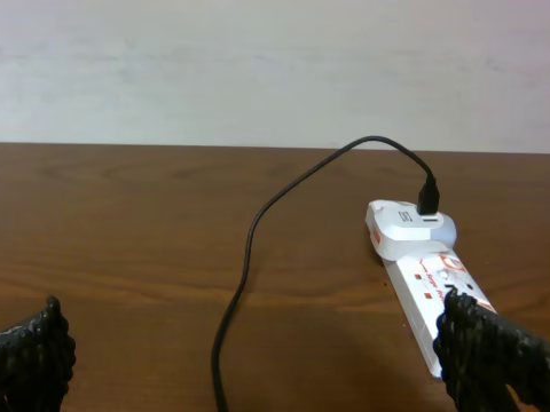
does point (489,173) exceed 26 centimeters in distance from the camera
Yes or no? -> yes
What's the distance from my viewpoint to point (485,182)? -> roughly 52.8 centimeters
What's the z-distance of point (319,277) from the camera? -> roughly 35.4 centimeters
depth from camera for point (0,148) -> roughly 58.4 centimeters
Tell me how far into the scene point (2,31) sits, measured from the camera. -> roughly 51.0 centimeters
Can you estimate how far point (0,148) is from point (390,90)? -> roughly 63.7 centimeters
Camera distance of point (390,90)? -> roughly 57.8 centimeters
is point (280,66) further away than 100 centimeters from cam
Yes or no? -> no
